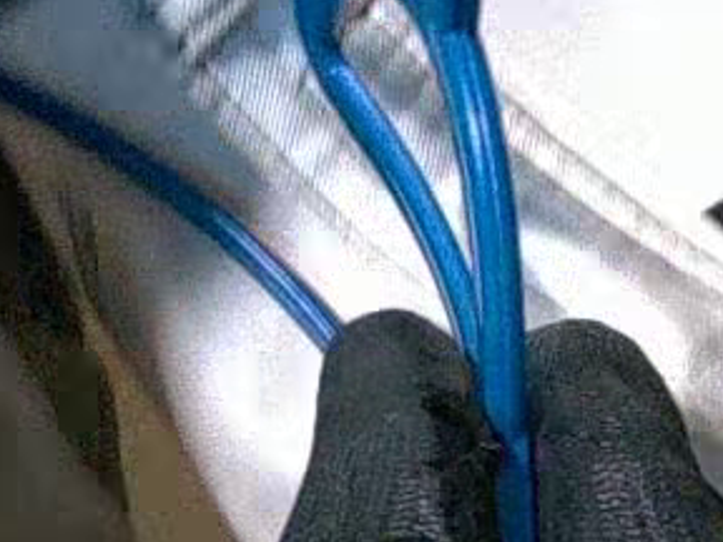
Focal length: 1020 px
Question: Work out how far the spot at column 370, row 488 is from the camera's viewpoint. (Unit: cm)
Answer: 6.7 cm

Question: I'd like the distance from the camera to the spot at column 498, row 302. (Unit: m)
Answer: 0.083 m

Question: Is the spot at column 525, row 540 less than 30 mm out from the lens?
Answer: no

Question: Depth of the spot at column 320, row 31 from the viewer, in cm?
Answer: 11.5 cm

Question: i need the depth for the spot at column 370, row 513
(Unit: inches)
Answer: 2.6 in

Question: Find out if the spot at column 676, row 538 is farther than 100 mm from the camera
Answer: no

